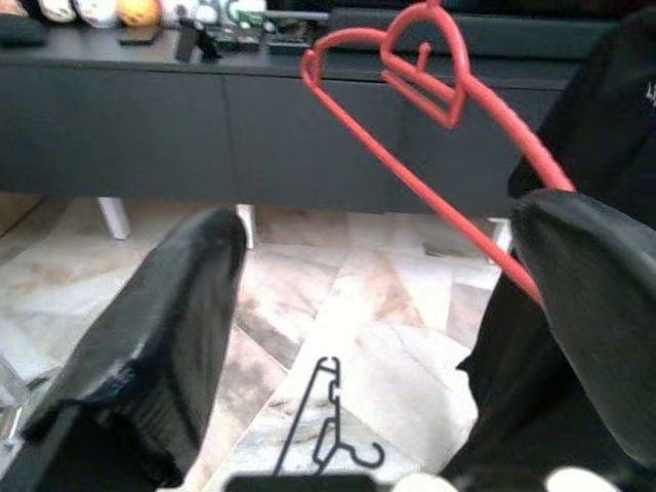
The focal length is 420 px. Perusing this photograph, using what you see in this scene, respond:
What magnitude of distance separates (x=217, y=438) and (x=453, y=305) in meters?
0.73

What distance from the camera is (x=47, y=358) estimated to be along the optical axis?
1.01 m

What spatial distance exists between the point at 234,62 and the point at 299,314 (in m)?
0.67

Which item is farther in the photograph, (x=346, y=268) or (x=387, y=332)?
(x=346, y=268)

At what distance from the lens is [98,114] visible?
3.120 feet

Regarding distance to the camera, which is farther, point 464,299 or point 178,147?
point 464,299

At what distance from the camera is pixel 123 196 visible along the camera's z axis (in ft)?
3.52

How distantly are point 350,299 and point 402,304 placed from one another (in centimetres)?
15.3

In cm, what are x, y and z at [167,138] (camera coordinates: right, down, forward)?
(-38.1, -24.8, 97.7)

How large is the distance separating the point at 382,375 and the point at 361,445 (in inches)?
7.32

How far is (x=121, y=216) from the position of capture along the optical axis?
1.27 m

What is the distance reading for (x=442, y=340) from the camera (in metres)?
1.11

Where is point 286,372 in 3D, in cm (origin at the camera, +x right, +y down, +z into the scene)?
(-10.2, 31.4, 101.0)

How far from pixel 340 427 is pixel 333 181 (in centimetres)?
56.1

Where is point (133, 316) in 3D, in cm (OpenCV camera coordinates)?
(-2.9, 1.1, 6.1)

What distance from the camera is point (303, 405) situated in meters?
0.94

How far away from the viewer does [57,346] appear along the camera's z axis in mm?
1045

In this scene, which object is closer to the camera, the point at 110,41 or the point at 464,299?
the point at 110,41

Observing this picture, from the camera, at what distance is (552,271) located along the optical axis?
8.5cm

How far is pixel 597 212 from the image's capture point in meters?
0.08

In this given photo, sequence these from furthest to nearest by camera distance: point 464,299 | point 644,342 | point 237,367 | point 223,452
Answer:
1. point 464,299
2. point 237,367
3. point 223,452
4. point 644,342

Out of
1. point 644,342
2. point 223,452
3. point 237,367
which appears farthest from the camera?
point 237,367

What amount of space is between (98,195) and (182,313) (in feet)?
3.85
